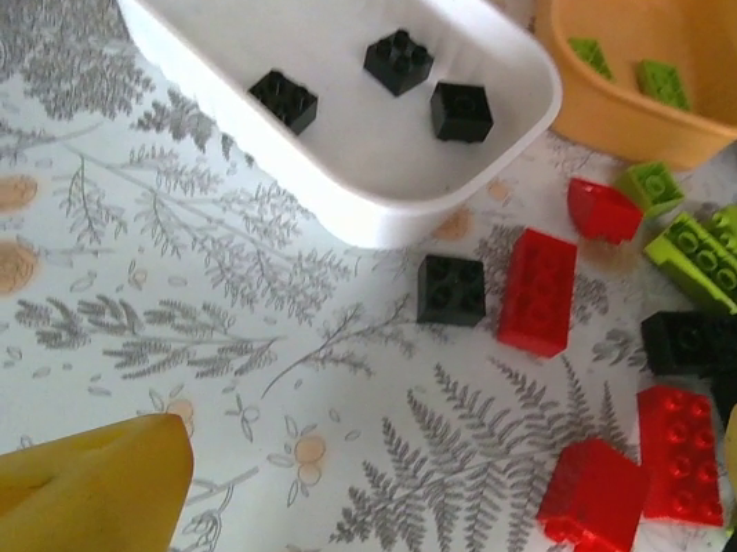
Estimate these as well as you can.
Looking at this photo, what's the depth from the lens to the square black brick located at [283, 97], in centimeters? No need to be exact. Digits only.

30

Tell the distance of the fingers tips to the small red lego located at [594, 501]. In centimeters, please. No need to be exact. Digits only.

17

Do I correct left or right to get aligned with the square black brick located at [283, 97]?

left

